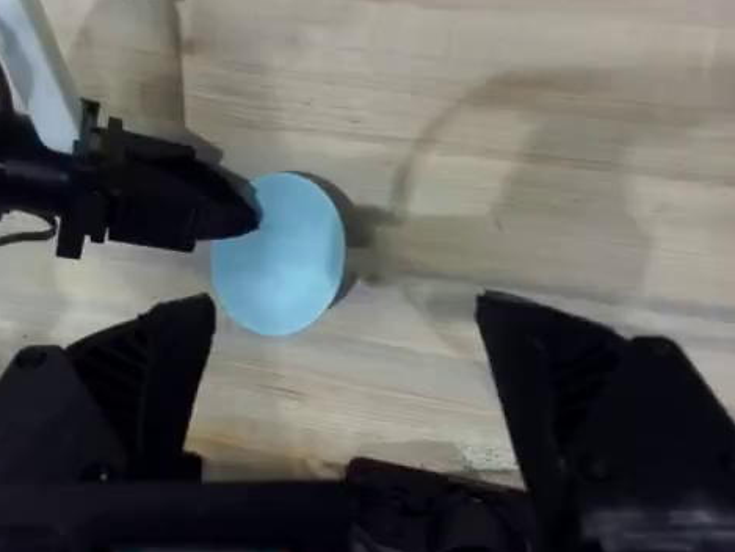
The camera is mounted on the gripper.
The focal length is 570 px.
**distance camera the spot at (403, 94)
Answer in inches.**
15.2

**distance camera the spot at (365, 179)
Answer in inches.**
15.9

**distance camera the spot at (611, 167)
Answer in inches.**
14.9

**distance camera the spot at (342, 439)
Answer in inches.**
18.0

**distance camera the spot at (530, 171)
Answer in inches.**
15.2

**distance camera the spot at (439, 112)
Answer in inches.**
15.2

